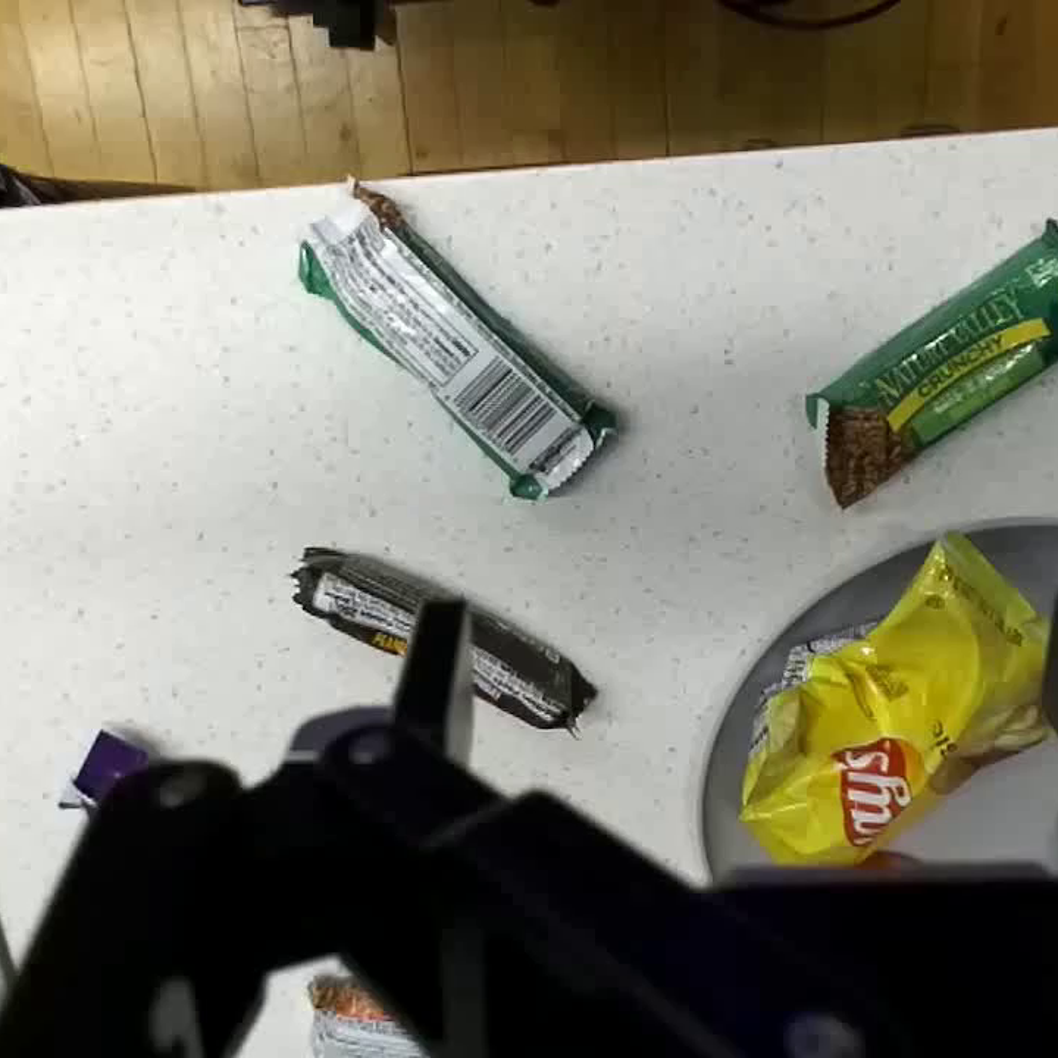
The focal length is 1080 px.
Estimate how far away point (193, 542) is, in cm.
44.6
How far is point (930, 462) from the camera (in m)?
0.438
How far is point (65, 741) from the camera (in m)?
0.477
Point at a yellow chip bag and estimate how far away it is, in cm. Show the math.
Pixel: (910, 707)
Edge pixels: (766, 848), (1029, 604)
Size in the image = sqrt((1029 - 766)^2 + (848 - 604)^2) = 359 px
Real size ≈ 14.9 cm
Depth = focal length * real size / size in the image = 1080 * 14.9 / 359 = 44.8 cm
